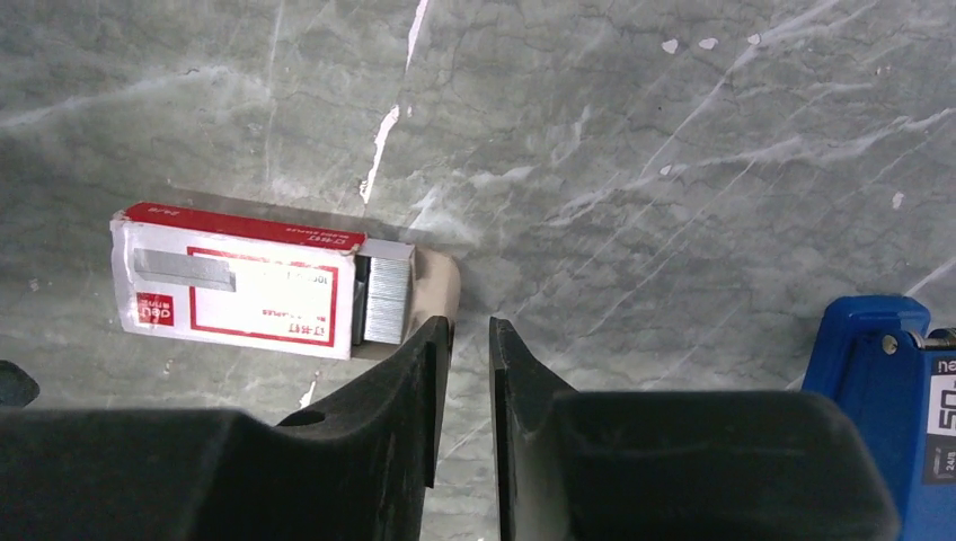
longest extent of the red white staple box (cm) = 6.8
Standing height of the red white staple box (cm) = 1.7
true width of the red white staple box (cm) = 3.9
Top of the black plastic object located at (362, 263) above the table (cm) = 1.5
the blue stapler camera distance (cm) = 15.8
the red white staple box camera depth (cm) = 14.1
